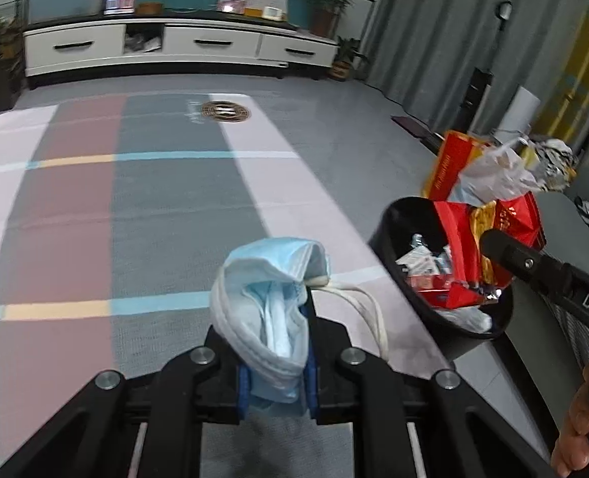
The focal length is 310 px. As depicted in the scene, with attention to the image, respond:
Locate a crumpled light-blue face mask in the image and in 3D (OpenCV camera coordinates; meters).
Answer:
(273, 293), at (-0.006, 0.017, 0.093)

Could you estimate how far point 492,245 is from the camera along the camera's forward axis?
0.510 ft

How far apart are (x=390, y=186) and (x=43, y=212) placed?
1.29 metres

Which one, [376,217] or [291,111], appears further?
[291,111]

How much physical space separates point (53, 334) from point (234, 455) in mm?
159

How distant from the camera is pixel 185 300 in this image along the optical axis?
0.24 metres

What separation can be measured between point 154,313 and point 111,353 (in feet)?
0.16

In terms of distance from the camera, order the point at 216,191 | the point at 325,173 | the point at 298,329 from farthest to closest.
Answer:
the point at 325,173, the point at 216,191, the point at 298,329

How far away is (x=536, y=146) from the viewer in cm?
99.8

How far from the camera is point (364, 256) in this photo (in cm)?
33.0

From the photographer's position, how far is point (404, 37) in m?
2.02

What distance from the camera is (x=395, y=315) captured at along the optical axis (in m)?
0.28

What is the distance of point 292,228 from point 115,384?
274mm

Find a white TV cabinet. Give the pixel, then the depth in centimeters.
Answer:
(182,43), 144.8 centimeters

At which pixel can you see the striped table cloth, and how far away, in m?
(85, 218), 0.254 m

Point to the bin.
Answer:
(398, 243)

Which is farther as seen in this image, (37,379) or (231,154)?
(231,154)

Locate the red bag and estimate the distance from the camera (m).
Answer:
[459,242], 0.163 m

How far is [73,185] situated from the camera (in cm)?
27.6

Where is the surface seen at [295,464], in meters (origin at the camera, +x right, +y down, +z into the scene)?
(0.003, 0.156, 0.172)

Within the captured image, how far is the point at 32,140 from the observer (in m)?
0.30

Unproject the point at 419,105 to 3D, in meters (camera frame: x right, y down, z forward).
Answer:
(1.002, -1.033, 2.127)
